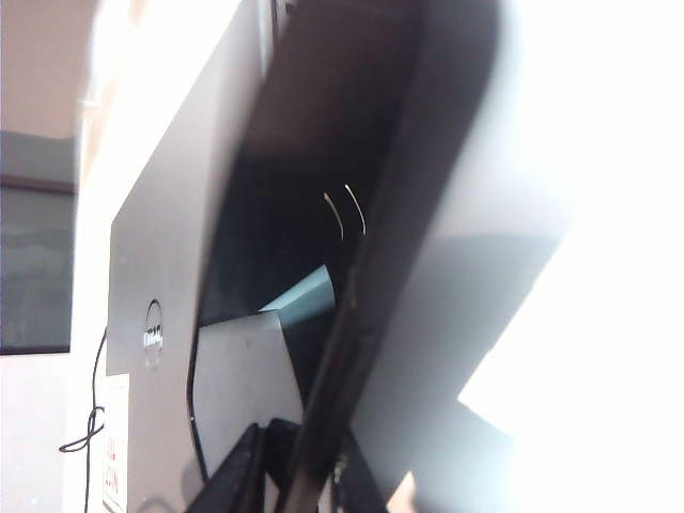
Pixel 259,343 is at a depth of 148 millimetres.
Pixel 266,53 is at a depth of 170 millimetres.
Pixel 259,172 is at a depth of 164 millimetres.
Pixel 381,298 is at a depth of 112 millimetres.
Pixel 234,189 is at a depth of 176 millimetres.
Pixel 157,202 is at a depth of 256 millimetres.
